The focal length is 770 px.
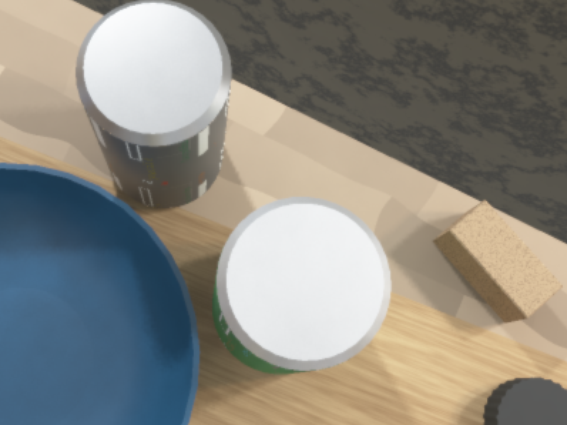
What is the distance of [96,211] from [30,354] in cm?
8.6

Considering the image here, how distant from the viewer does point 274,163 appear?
446 millimetres

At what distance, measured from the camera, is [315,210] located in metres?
0.33

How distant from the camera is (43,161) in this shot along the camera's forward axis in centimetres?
43.0

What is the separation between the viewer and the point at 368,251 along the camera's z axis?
1.069 feet

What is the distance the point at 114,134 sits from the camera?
316mm

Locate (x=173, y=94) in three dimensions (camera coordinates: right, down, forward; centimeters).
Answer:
(-4.6, -4.9, 31.9)

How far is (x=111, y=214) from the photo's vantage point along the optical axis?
391 millimetres

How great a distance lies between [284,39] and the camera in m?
1.04

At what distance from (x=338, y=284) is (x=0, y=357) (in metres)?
0.20

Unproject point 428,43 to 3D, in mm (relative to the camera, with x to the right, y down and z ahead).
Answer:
(163, -191, 895)

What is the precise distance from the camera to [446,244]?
0.43 meters
